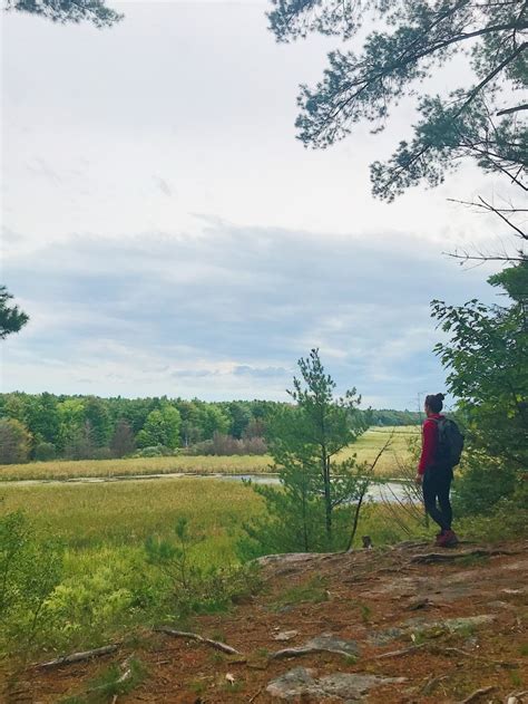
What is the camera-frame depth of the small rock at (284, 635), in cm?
480.5
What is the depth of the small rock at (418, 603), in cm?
514.1
